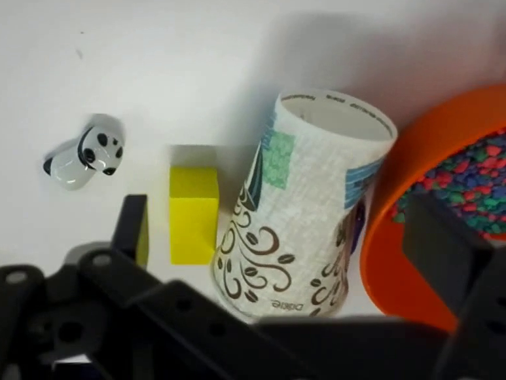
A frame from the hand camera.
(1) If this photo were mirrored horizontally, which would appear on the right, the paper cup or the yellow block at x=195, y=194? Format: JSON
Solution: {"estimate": "the yellow block"}
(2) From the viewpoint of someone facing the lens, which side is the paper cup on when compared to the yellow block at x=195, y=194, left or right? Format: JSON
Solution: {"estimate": "left"}
